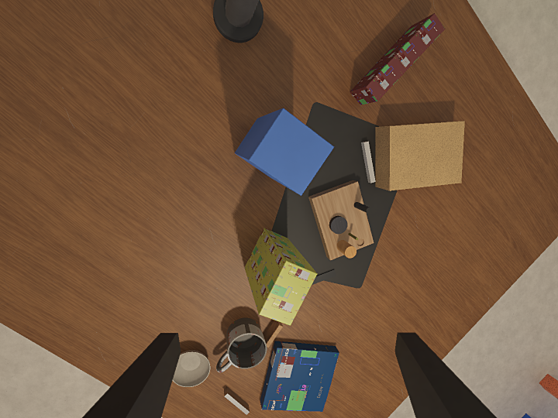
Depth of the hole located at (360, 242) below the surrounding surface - 4 mm
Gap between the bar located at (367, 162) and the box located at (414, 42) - 76 mm
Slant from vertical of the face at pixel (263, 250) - 0 deg
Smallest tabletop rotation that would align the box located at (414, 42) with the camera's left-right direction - 46 deg
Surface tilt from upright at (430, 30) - 90 deg
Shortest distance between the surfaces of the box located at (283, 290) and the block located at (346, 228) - 71 mm
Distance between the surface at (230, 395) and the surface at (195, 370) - 98 mm
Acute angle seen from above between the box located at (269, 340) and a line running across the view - 55 deg
